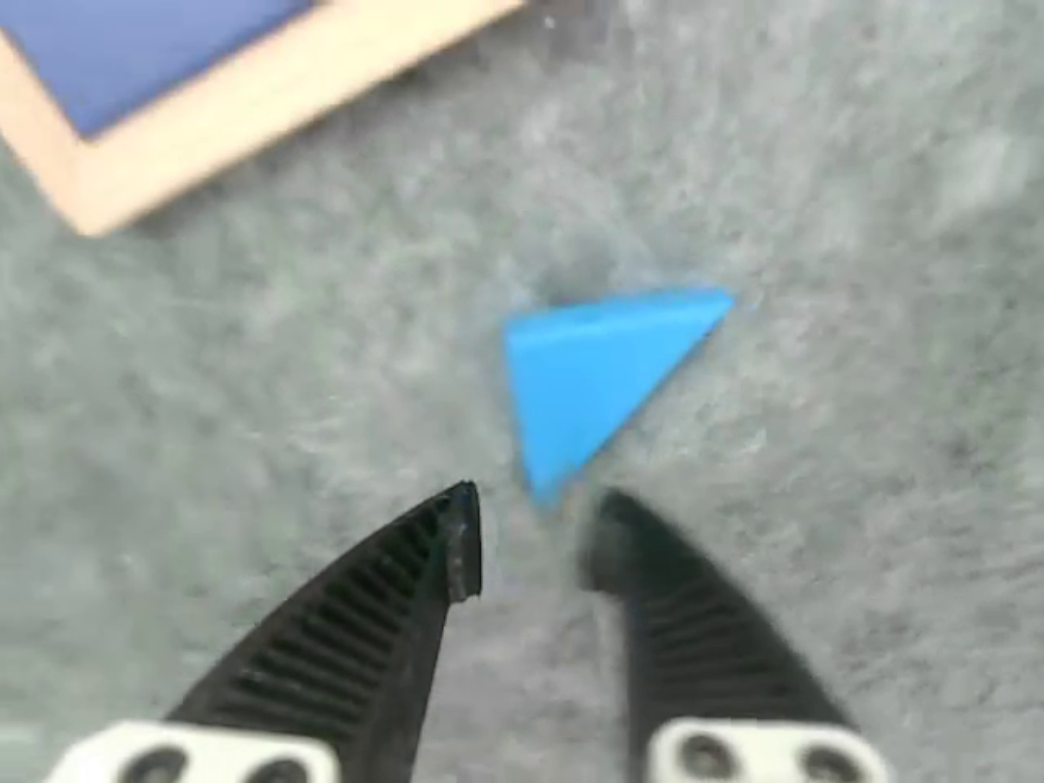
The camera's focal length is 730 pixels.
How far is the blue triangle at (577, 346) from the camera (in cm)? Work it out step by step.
Real span: about 2.2 cm
Opposite edges: (540, 311), (640, 405)
Span in pixels = sqrt((640 - 540)^2 + (405 - 311)^2) = 137 px
Depth = focal length * real span / span in pixels = 730 * 2.2 / 137 = 11.7 cm
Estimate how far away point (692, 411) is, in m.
0.128
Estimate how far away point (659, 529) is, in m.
0.123
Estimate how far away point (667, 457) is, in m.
0.132
